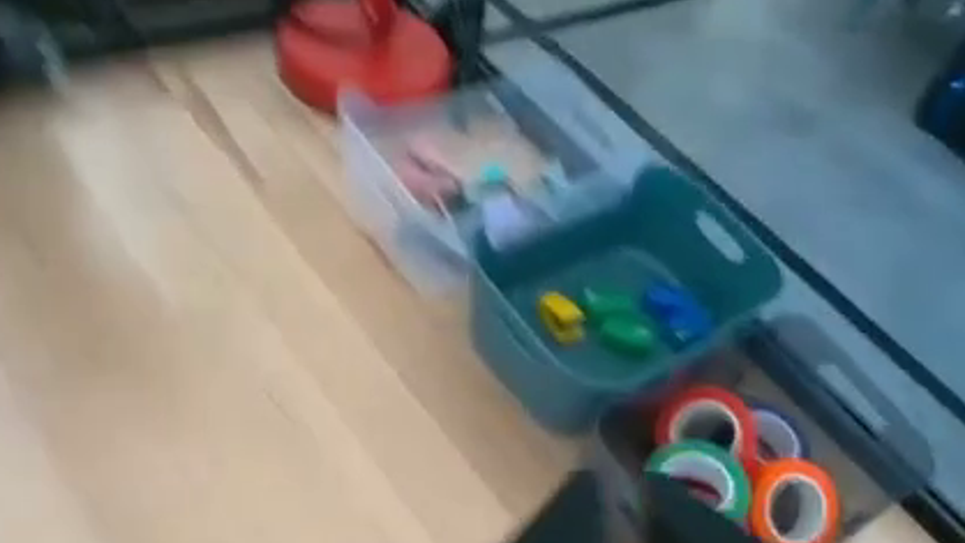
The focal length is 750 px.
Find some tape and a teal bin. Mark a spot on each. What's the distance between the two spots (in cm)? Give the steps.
Tape: pixel (689, 460), depth ≈ 44.8 cm
Teal bin: pixel (663, 236), depth ≈ 59.3 cm
Offset in the image plane ≈ 16.0 cm
Depth offset = 59.3 - 44.8 = 14.5 cm
Distance = √(offset in the image plane² + depth offset²) = √(16.0² + 14.5²) = 21.6 cm
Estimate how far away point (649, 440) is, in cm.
50.2
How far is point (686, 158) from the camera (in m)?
2.144
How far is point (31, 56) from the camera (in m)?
0.547
